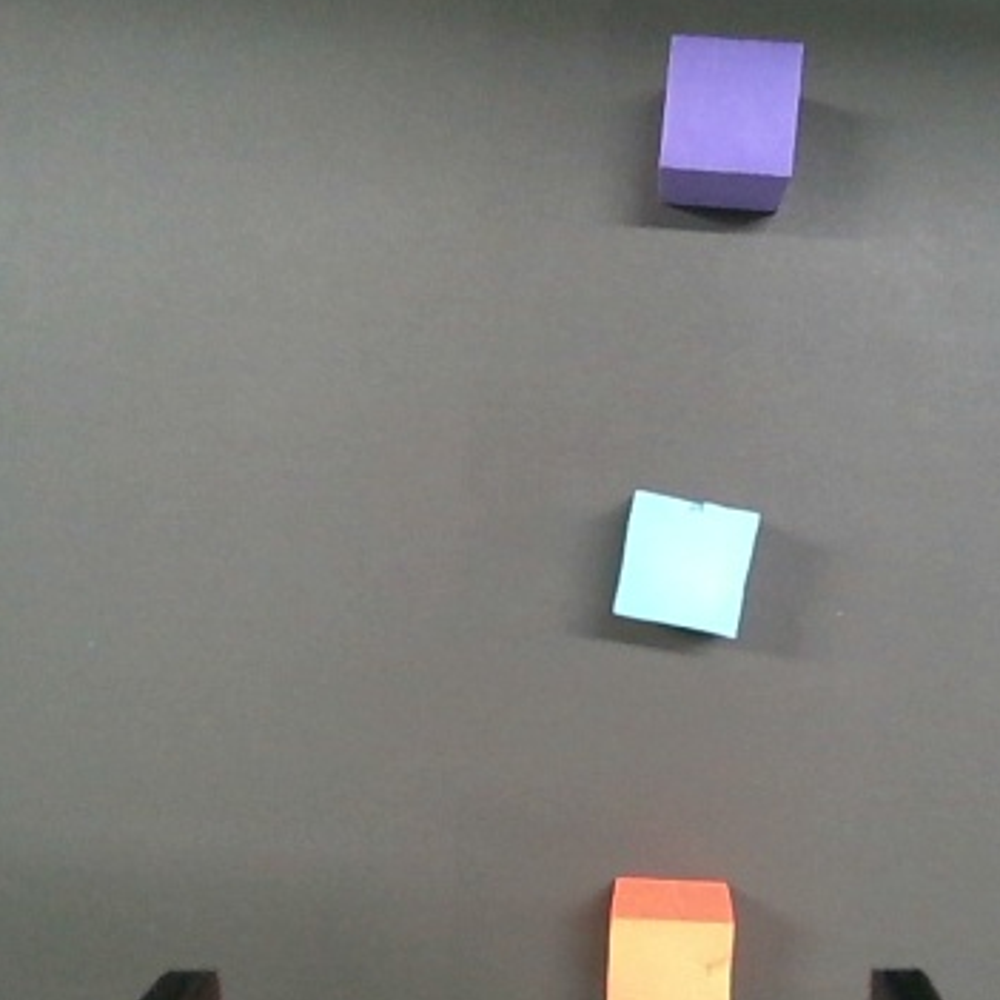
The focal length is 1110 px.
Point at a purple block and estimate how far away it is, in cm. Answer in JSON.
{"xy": [733, 89], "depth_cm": 50.9}
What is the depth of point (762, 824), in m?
0.59
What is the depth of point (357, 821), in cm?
60.2
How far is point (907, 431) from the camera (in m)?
0.57
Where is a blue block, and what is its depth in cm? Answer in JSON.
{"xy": [688, 551], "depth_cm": 52.9}
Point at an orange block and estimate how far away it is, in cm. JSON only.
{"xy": [668, 927], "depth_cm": 53.9}
